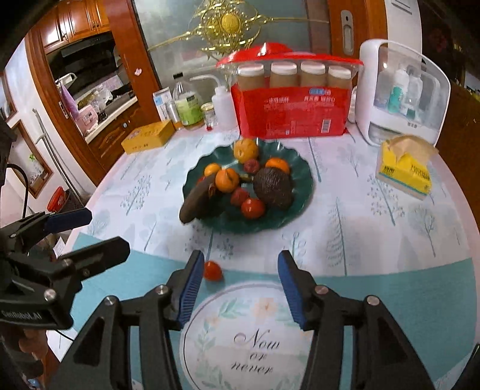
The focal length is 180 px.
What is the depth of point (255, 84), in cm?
30.7
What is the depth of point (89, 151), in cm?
88.1
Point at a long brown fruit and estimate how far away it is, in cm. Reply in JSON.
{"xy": [196, 199], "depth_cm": 28.0}
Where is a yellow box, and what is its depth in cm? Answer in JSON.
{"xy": [148, 136], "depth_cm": 48.9}
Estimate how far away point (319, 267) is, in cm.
23.1
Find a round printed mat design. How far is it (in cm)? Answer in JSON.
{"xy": [255, 339], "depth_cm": 18.6}
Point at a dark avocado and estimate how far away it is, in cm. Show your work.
Location: (272, 187)
Edge pixels: (271, 207), (274, 168)
Size in pixels = √((274 - 271)² + (207 - 168)²) = 39 px
Actual size ≈ 6.0 cm
Depth = focal length · actual size / size in pixels = 180 · 6.0 / 39 = 27.7 cm
